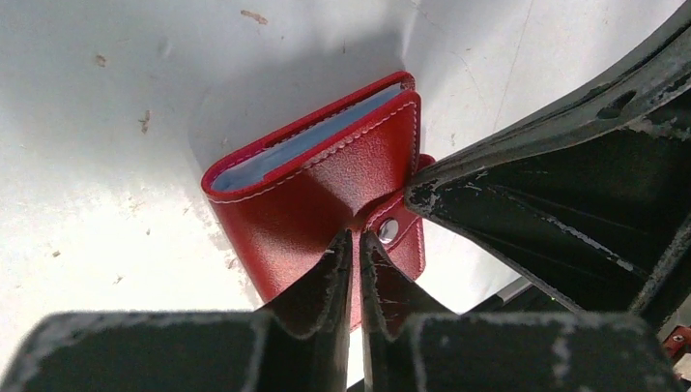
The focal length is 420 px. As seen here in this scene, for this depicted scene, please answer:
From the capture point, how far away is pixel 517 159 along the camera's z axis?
0.397 feet

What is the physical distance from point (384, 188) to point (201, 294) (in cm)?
7.5

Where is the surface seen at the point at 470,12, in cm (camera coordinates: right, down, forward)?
(4.5, -6.6, 14.6)

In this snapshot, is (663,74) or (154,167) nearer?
(663,74)

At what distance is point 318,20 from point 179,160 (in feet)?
0.18

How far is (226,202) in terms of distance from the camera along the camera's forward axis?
115mm

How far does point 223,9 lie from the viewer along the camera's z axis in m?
0.10

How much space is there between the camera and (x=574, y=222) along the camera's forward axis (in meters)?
0.12

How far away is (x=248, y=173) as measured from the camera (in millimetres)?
125

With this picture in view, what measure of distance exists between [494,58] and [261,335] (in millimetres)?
167

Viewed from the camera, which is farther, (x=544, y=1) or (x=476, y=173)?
(x=544, y=1)

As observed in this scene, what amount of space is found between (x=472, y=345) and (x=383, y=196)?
0.12m

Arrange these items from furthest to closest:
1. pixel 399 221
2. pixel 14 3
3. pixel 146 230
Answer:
pixel 399 221
pixel 146 230
pixel 14 3

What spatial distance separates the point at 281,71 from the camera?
0.383 ft

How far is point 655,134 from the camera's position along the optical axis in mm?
89

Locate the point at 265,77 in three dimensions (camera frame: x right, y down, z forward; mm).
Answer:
(-22, -33, 115)

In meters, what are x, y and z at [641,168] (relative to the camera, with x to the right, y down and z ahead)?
(0.076, -0.007, 0.103)

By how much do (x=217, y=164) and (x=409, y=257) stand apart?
0.10 m

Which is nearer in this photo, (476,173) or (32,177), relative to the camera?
(32,177)

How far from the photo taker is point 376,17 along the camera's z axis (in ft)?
0.41

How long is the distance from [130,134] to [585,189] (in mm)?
121

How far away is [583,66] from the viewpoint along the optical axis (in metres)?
0.22

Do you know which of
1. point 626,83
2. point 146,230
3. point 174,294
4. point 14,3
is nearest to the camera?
point 14,3
